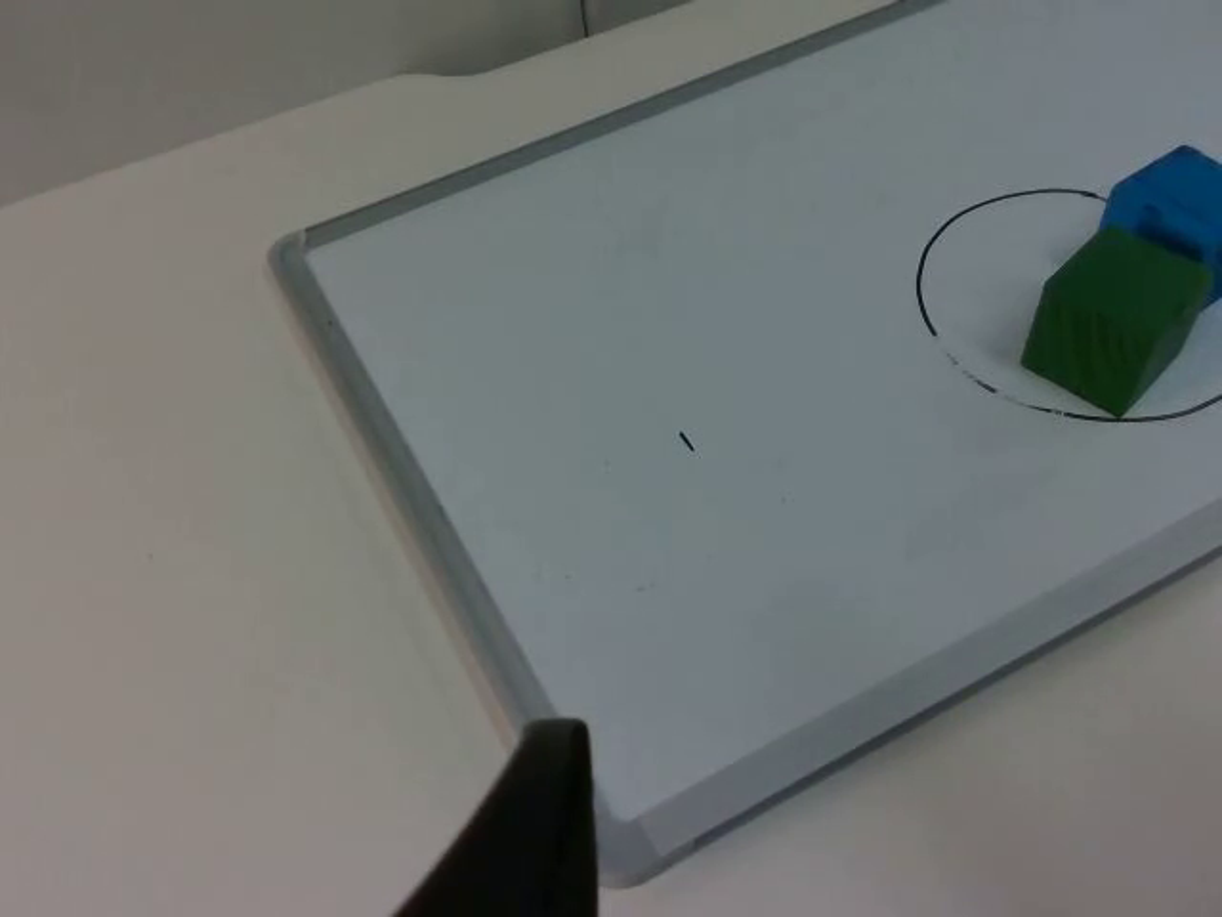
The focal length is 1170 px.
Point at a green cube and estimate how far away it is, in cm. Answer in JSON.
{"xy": [1117, 310], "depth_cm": 46.5}
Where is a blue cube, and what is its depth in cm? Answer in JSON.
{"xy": [1169, 205], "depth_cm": 49.8}
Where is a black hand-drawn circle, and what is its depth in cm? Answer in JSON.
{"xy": [1037, 191], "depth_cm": 59.2}
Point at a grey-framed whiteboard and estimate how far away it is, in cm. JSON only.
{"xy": [715, 486], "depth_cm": 48.8}
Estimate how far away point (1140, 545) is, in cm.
45.4
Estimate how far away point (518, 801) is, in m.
0.10
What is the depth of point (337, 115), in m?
0.70
